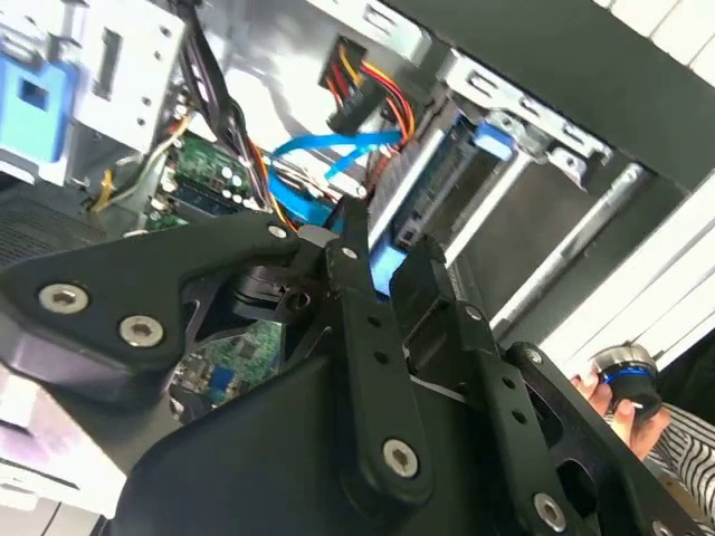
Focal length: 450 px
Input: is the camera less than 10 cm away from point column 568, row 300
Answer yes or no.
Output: no
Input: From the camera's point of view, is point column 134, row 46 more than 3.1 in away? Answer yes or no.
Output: yes
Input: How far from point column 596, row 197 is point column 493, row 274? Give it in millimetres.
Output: 109 mm or so.
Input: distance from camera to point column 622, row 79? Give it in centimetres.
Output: The depth is 16.8 cm.
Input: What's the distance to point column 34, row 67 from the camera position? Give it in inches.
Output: Its depth is about 7.1 in.
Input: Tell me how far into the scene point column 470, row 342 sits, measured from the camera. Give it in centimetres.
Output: 10.8 cm or so.
